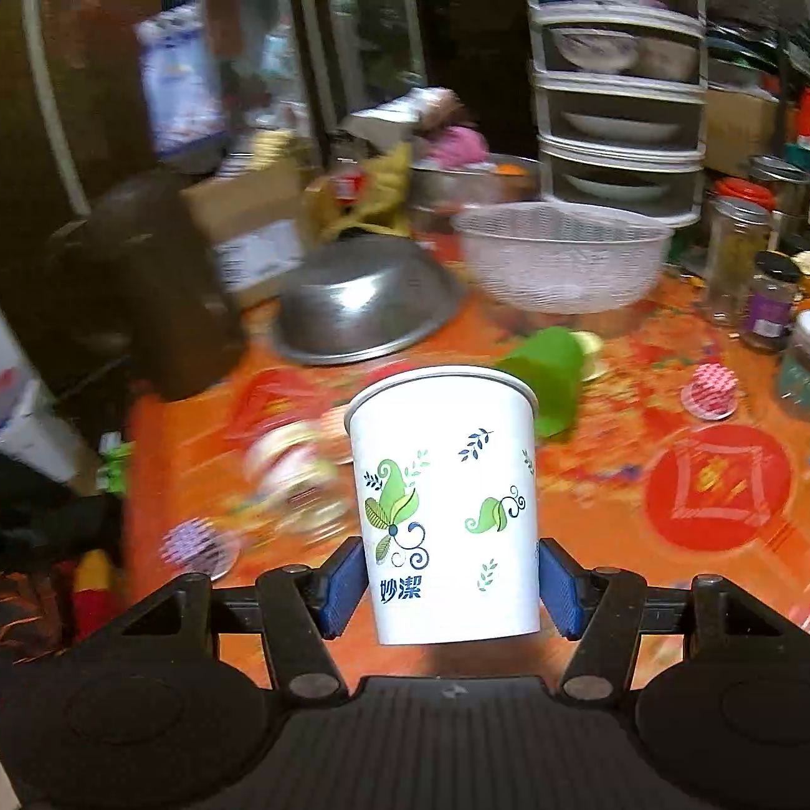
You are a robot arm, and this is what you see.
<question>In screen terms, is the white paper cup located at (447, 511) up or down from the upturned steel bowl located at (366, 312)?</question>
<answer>Down.</answer>
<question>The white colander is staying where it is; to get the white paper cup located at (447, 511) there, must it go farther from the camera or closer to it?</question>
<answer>Farther.</answer>
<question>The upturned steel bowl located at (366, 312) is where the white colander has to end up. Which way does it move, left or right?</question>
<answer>Left.</answer>
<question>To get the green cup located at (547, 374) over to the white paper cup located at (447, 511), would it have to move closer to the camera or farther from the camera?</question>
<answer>Closer.</answer>
